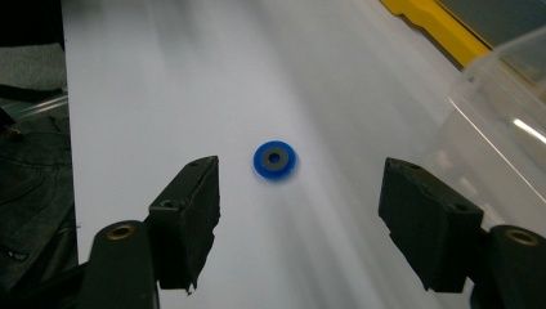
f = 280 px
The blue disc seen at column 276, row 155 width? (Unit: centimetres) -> Approximately 2.8 cm
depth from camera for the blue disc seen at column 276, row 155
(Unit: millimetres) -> Approximately 196 mm
